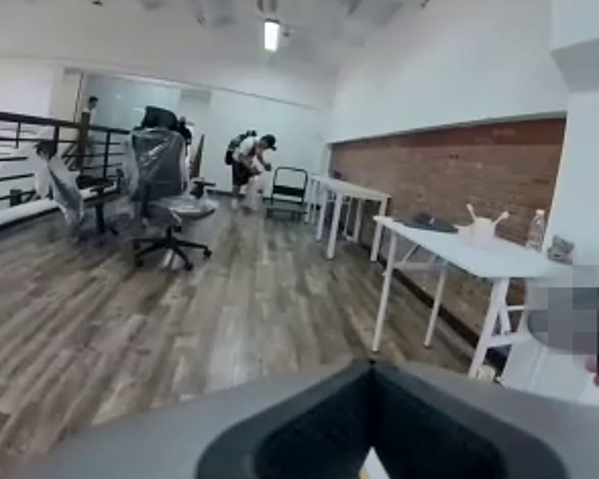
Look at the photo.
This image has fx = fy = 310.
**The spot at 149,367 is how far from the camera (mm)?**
1301

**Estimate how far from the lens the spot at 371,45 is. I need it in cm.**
385.9

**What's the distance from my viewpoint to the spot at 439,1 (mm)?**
2071

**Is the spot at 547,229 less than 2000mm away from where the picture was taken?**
Yep

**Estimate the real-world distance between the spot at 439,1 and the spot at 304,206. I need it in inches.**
142.9

